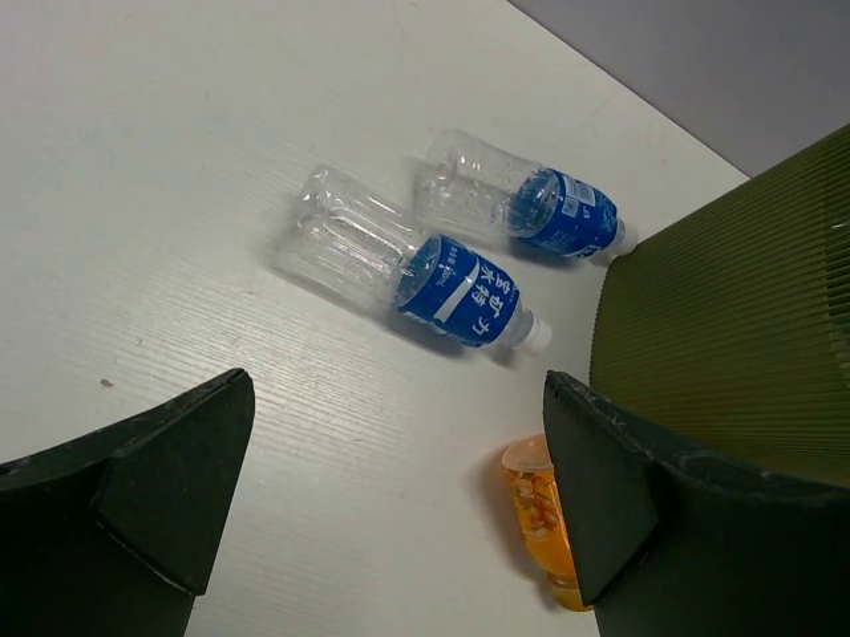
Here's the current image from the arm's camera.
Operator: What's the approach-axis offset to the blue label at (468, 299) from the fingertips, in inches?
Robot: Around 6.0 in forward.
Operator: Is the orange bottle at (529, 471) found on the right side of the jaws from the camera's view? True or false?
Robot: true
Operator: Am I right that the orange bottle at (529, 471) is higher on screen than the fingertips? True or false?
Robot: False.
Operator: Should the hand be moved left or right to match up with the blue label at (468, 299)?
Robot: Hmm, right.
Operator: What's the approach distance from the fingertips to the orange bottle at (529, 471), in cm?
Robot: About 6.1 cm along the axis.
